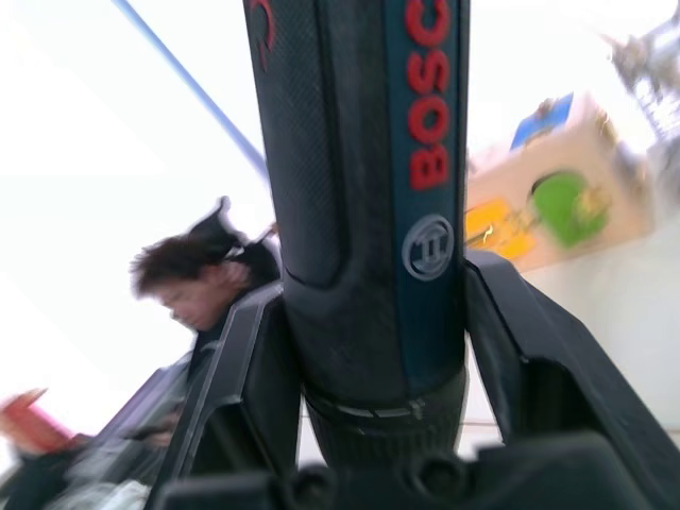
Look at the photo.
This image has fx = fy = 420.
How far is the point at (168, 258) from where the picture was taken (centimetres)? 94.9 centimetres.
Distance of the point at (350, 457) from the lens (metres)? 0.086 metres.
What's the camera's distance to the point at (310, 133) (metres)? 0.060 metres.
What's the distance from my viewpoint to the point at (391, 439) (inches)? 3.2 inches.
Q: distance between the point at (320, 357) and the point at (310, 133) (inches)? 1.6 inches.
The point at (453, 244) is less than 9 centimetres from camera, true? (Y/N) Y.
